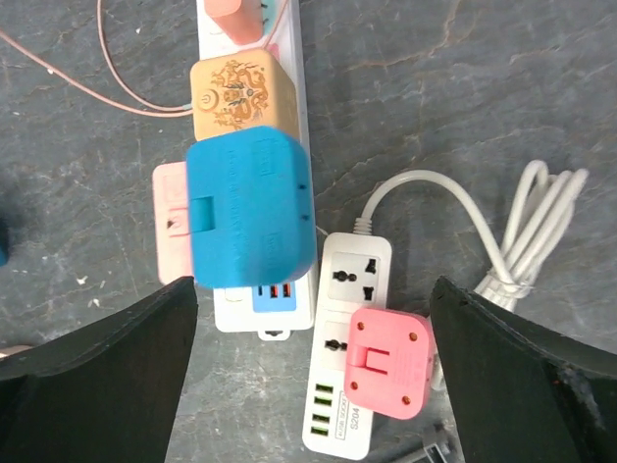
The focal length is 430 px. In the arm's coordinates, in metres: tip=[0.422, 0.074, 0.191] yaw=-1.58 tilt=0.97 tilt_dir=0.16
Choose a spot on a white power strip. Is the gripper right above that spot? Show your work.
White power strip: pixel (355, 254)
Spot straight below the gripper: (368, 273)
Gap right in the image ≈ -0.009 m
Gap up in the image ≈ 0.013 m
Image right, in the arm's axes = (cos(yaw), sin(yaw)) = (cos(-1.58), sin(-1.58)) = (-0.009, -1.000)
Image up, in the arm's axes = (-sin(yaw), cos(yaw)) = (1.000, -0.009)
Move = gap right × image right + gap up × image up = -0.009 × (-0.009, -1.000) + 0.013 × (1.000, -0.009) = (0.013, 0.009) m
Goal = tip + move = (0.422, 0.074) + (0.013, 0.009) = (0.435, 0.083) m
Length of the move = √(0.013² + 0.009²) = 0.016 m
Lined up (within 0.02 m)? 0.016 < 0.02, so yes
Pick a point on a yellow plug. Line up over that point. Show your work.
Yellow plug: pixel (240, 82)
Spot straight below the gripper: (368, 273)
Gap right in the image ≈ -0.069 m
Gap up in the image ≈ 0.118 m
Image right, in the arm's axes = (cos(yaw), sin(yaw)) = (cos(-1.58), sin(-1.58)) = (-0.009, -1.000)
Image up, in the arm's axes = (-sin(yaw), cos(yaw)) = (1.000, -0.009)
Move = gap right × image right + gap up × image up = -0.069 × (-0.009, -1.000) + 0.118 × (1.000, -0.009) = (0.119, 0.068) m
Goal = tip + move = (0.422, 0.074) + (0.119, 0.068) = (0.541, 0.142) m
Length of the move = √(0.119² + 0.068²) = 0.137 m
Lined up to begin with (within 0.02 m)? 0.137 ≥ 0.02, so no
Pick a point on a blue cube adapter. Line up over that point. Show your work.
Blue cube adapter: pixel (248, 176)
Spot straight below the gripper: (368, 273)
Gap right in the image ≈ -0.031 m
Gap up in the image ≈ 0.044 m
Image right, in the arm's axes = (cos(yaw), sin(yaw)) = (cos(-1.58), sin(-1.58)) = (-0.009, -1.000)
Image up, in the arm's axes = (-sin(yaw), cos(yaw)) = (1.000, -0.009)
Move = gap right × image right + gap up × image up = -0.031 × (-0.009, -1.000) + 0.044 × (1.000, -0.009) = (0.044, 0.031) m
Goal = tip + move = (0.422, 0.074) + (0.044, 0.031) = (0.466, 0.105) m
Length of the move = √(0.044² + 0.031²) = 0.054 m
Lined up to begin with (within 0.02 m)? 0.054 ≥ 0.02, so no
